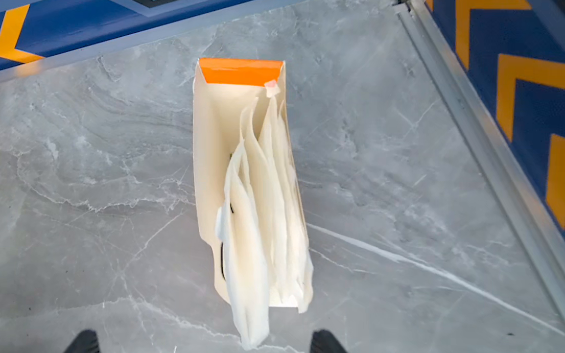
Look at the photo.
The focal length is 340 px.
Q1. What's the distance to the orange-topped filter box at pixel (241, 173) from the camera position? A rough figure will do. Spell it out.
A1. one hundred ninety-nine millimetres

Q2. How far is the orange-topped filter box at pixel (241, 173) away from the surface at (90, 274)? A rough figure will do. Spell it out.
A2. one hundred eighty-three millimetres

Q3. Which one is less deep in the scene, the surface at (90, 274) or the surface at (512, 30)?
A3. the surface at (90, 274)

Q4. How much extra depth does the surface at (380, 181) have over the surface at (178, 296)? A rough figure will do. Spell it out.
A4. forty-three millimetres

